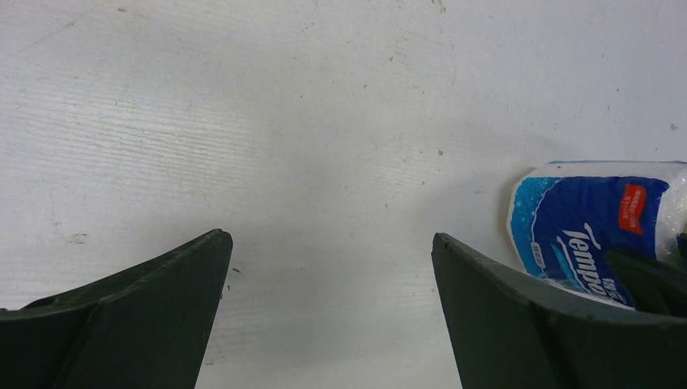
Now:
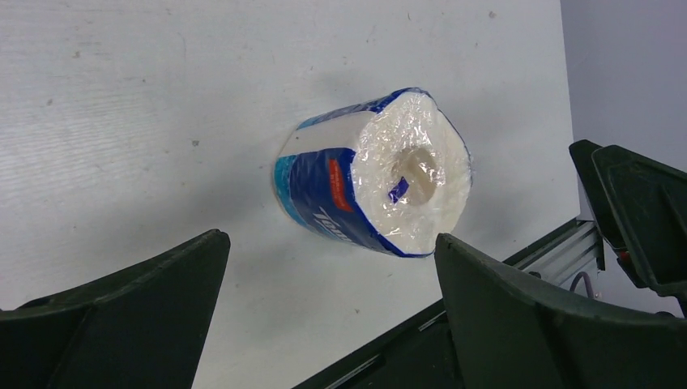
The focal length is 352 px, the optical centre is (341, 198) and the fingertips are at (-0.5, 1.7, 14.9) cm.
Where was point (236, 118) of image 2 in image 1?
[472, 144]
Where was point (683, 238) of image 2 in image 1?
out of view
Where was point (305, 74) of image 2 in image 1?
[526, 127]
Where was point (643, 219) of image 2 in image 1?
out of view
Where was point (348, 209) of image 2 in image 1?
[637, 231]
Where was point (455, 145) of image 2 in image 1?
out of view
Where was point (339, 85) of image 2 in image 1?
[547, 146]
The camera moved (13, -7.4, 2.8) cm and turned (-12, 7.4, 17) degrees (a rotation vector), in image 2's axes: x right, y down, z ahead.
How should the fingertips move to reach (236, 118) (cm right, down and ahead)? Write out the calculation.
In image 1: (472, 144)
Lens distortion: small
Without the rotation = (472, 144) rotated by (12, -7.4, -17) degrees = (397, 38)
Parallax in x = 397 - 236 = 161 px
Pixels from centre = 397 - 341 = 56 px
Depth = (focal length * move right - pixels from centre * move ahead) / parallax = (352 * 13 - 56 * 2.8) / 161 = (4576 - 156.8) / 161 = 4419.2 / 161 = 27.4 cm
Right of the camera = (x - centre x) * depth / focal length = (236 - 341) * 27.4 / 352 = -8.2 cm
Down from the camera = (y - centre y) * depth / focal length = (118 - 198) * 27.4 / 352 = -6.2 cm
Offset = (right, down, depth) - fingertips = (-8.2, -6.2, 27.4) - (-0.5, 1.7, 14.9) = (-7.7, -7.9, 12.5) cm
Between the fingers? no
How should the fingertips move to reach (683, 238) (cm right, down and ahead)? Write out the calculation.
In image 1: out of view, so can't triangulate
Estimated depth: about 18.5 cm
Right of the camera: about 18.2 cm
Down from the camera: about 2.1 cm
Offset = (right, down, depth) - fingertips = (18.2, 2.1, 18.5) - (-0.5, 1.7, 14.9) = (18.7, 0.4, 3.6) cm
Between the fingers? no
